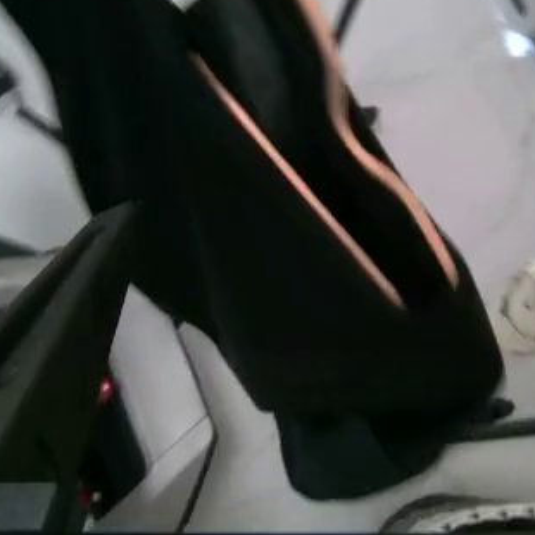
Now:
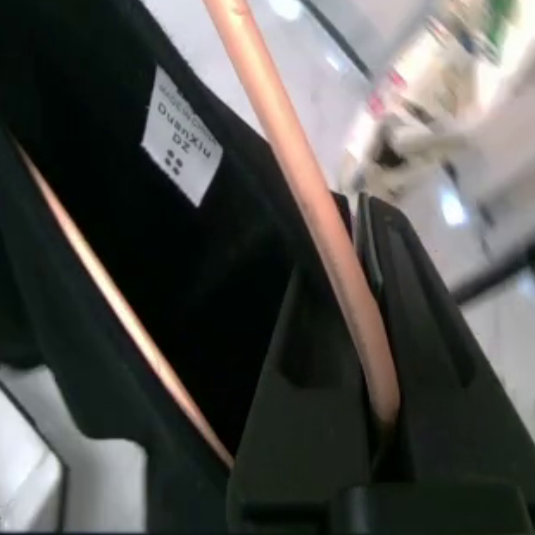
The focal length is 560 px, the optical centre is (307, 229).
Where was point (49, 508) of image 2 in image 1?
[194, 467]
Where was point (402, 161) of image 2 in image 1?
out of view
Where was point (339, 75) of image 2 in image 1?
out of view
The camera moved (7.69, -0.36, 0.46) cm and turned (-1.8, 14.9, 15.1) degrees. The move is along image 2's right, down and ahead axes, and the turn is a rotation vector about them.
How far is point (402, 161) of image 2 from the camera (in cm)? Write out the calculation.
In image 1: out of view, so can't triangulate
Depth by eye ≈ 39.7 cm
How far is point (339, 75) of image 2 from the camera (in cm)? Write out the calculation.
In image 1: out of view, so can't triangulate
Depth by eye ≈ 159.6 cm
